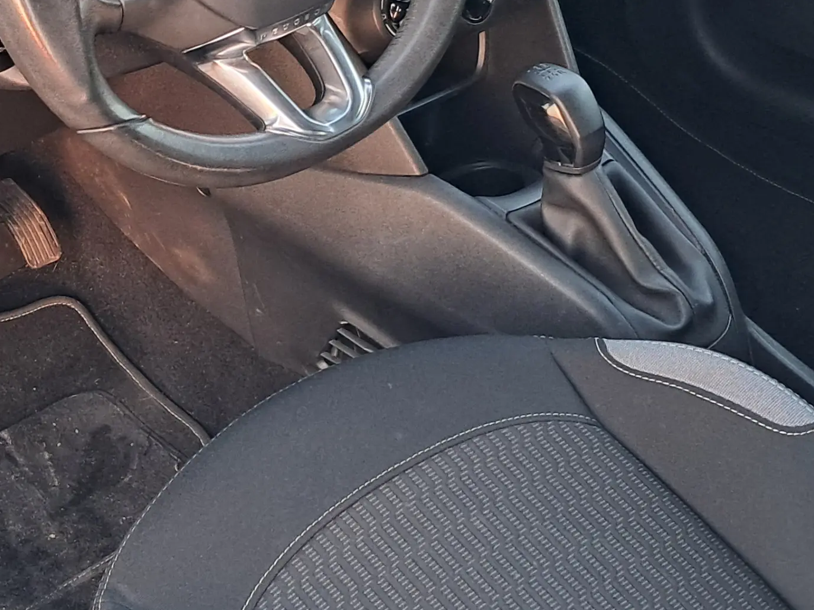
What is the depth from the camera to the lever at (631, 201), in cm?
136.1
